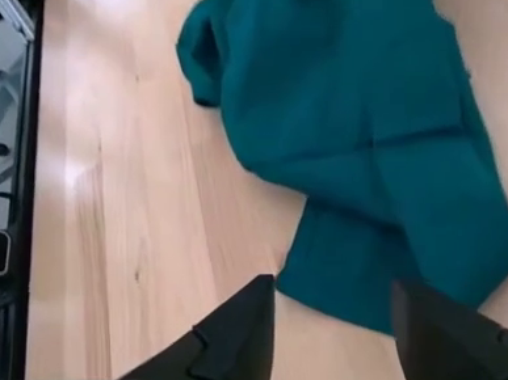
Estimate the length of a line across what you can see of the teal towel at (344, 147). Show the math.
Physical size ≈ 12.8 cm
Edges: (262, 176), (474, 103)
Apparent size = √((474 - 262)² + (176 - 103)²) = 224 px
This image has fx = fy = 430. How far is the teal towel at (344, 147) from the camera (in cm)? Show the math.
Depth = focal length · physical size / apparent size = 430 · 12.8 / 224 = 24.6 cm
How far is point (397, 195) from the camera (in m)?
0.230
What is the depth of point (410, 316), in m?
0.093
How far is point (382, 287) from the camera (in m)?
0.229
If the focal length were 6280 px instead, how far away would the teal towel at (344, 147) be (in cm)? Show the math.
Depth = focal length · physical size / apparent size = 6280 · 12.8 / 224 = 358.9 cm
